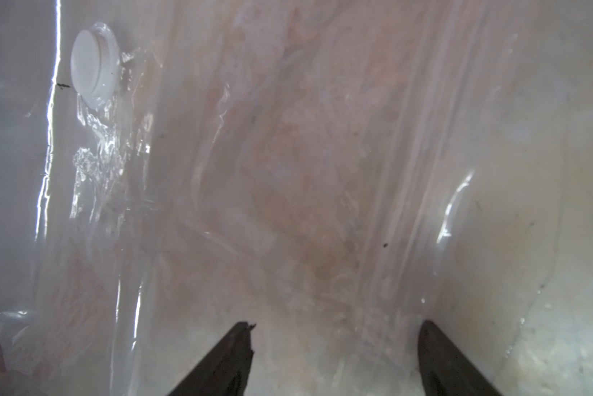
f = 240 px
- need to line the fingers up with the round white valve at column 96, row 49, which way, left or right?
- left
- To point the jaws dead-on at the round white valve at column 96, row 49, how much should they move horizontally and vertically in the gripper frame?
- left by 7.0 in; up by 3.9 in
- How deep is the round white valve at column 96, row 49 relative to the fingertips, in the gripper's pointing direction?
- roughly 5.8 in
